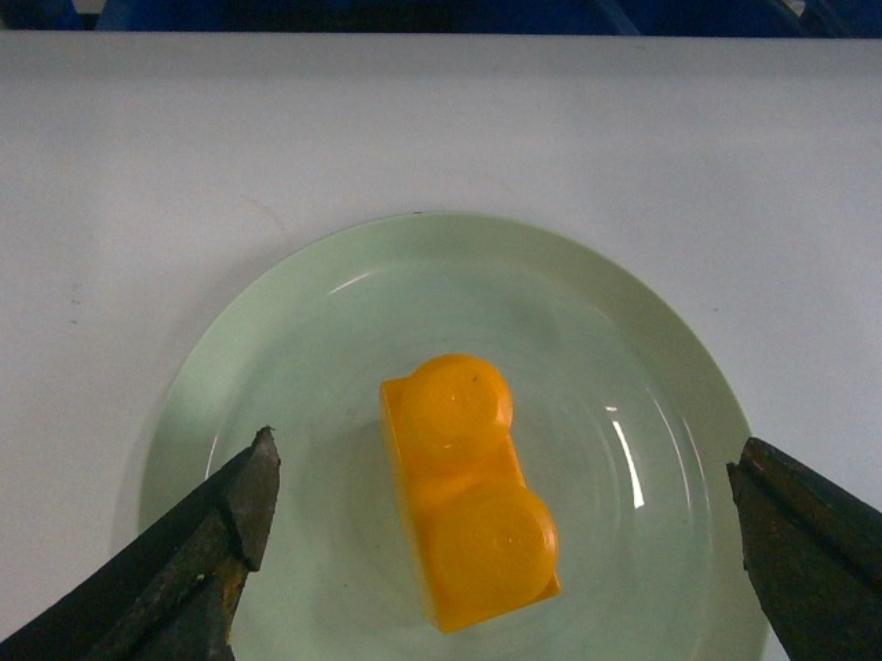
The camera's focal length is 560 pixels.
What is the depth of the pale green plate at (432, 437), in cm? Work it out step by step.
True span ≈ 18.2 cm
Edges: (152, 437), (747, 437)
Apparent span = 747 - 152 = 595 px
Distance from the camera = focal length * true span / apparent span = 560 * 18.2 / 595 = 17.1 cm
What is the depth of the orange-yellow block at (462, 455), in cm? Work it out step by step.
True span ≈ 5.6 cm
Edges: (437, 358), (503, 613)
Apparent span = sqrt((503 - 437)^2 + (613 - 358)^2) = 263 px
Distance from the camera = focal length * true span / apparent span = 560 * 5.6 / 263 = 11.9 cm
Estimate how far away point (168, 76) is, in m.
0.235
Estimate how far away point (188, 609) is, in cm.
7.5
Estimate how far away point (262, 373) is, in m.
0.180
